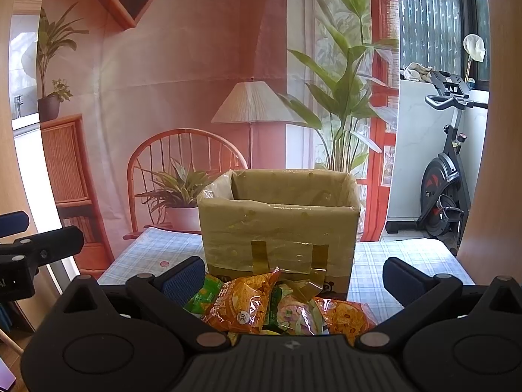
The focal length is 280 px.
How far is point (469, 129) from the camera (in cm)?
135.8
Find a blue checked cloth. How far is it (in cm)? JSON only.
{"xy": [424, 257], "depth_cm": 67.6}
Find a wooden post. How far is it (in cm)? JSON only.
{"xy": [508, 129], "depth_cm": 47.3}
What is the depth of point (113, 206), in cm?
79.1
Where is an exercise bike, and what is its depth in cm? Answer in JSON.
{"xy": [448, 181], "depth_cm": 132.3}
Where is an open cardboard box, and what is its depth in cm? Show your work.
Position in the image: (280, 234)
Endpoints: (199, 215), (355, 237)
Size in pixels = √((355 − 199)² + (237 − 215)²) = 158 px
Real size ≈ 28.7 cm
Depth = focal length × real size ÷ size in pixels = 280 × 28.7 ÷ 158 = 50.9 cm
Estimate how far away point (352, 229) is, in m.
0.467
